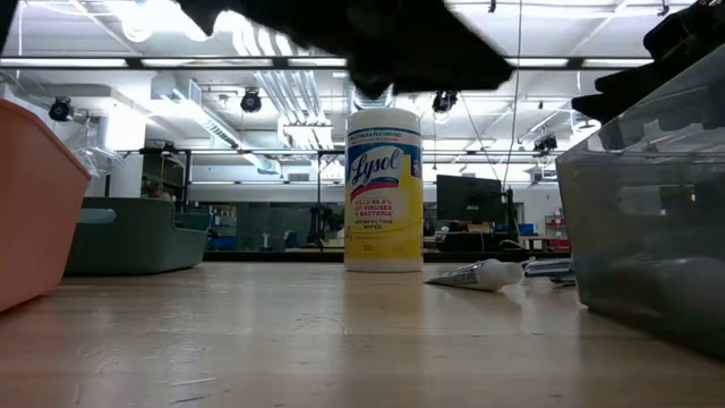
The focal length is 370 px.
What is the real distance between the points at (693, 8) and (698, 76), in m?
0.096
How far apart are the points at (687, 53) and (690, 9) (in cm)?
7.4
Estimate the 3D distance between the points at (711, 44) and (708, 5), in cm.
3.6
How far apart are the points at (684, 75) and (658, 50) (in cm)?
8.6
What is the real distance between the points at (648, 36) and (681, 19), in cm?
4.0
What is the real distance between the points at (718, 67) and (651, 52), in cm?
10.1
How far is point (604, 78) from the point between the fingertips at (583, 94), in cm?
2.6
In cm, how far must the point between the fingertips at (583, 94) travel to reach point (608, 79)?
2.7
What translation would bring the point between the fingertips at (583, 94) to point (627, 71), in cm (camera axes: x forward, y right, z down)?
-2.9, 2.2, -1.2
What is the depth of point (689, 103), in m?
0.322
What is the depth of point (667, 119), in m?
0.381
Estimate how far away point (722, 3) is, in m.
0.337
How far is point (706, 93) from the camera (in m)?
0.309
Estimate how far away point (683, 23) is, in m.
0.354
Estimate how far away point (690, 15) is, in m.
0.355
